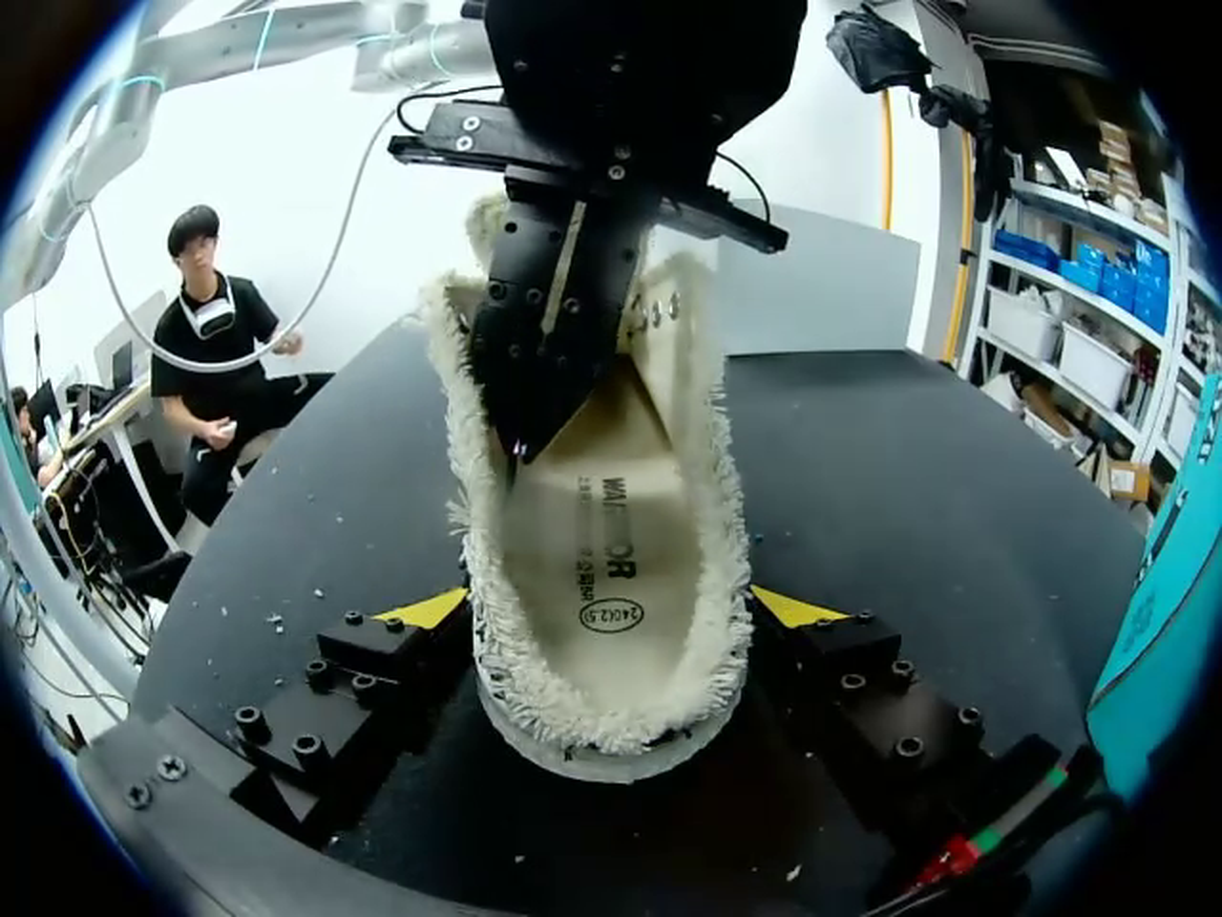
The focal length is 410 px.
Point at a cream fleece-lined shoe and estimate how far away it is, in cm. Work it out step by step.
Position in the image: (646, 631)
Edge pixels: (464, 540), (740, 498)
Size in pixels = sqrt((740 - 464)^2 + (540 - 498)^2) = 279 px
Physical size: about 6.9 cm
Depth = focal length * physical size / size in pixels = 410 * 6.9 / 279 = 10.1 cm
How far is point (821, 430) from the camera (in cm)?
23.1
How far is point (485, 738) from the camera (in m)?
0.09
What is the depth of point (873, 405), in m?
0.26
